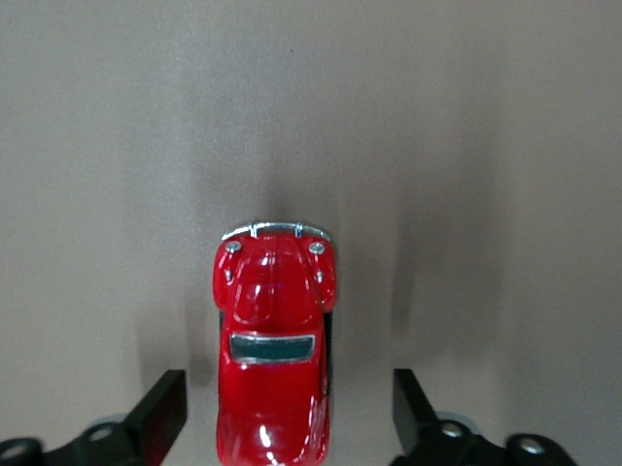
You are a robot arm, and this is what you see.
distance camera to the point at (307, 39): 140 mm.
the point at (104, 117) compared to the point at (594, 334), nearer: The point at (104, 117).
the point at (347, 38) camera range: 141 mm.
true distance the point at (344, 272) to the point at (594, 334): 113 mm.
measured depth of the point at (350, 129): 145 mm.
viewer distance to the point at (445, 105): 146 mm.
